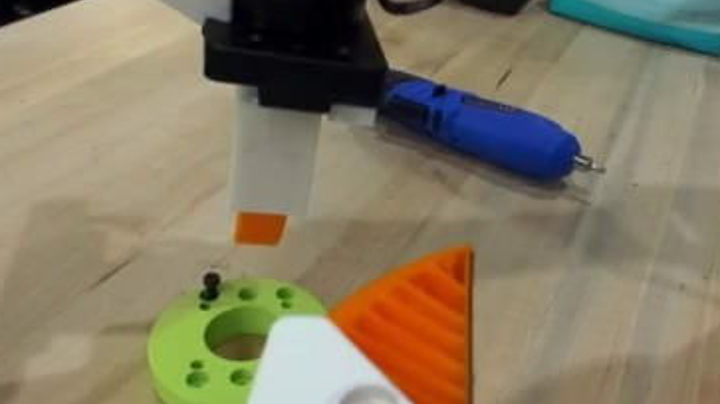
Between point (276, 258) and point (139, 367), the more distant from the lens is point (276, 258).
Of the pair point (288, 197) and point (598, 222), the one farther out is point (598, 222).
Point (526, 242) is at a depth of 465 mm.
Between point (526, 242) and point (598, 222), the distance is 62 mm.
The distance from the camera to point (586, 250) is 461 mm.
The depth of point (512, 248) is 460 mm.
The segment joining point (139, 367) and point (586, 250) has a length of 276 mm.
